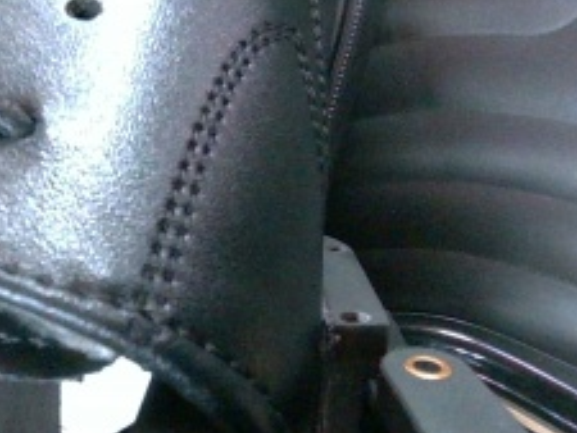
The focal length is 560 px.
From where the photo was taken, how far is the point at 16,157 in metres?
0.060

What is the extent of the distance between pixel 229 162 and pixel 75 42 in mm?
24

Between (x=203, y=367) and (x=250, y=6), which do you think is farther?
(x=250, y=6)

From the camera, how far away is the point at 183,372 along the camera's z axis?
0.059 metres

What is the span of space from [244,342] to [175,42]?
40mm

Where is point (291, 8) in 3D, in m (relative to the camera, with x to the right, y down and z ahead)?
(0.000, -0.032, 0.089)

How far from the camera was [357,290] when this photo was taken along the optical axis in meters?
0.092

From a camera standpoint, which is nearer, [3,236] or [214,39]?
[3,236]

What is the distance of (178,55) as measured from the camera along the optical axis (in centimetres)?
7.3

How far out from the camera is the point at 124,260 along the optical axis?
0.059 m

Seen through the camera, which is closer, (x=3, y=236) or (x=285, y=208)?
(x=3, y=236)

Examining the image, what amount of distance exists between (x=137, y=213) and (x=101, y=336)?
0.015m

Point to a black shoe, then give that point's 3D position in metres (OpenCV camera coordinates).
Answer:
(116,175), at (-0.020, -0.005, 0.063)

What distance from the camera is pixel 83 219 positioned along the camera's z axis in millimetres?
59

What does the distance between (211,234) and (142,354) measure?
0.056ft

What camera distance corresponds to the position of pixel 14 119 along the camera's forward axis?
61 millimetres

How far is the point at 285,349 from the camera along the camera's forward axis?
0.244 feet

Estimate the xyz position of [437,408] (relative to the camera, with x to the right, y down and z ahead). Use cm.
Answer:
(1.7, 2.3, 6.6)
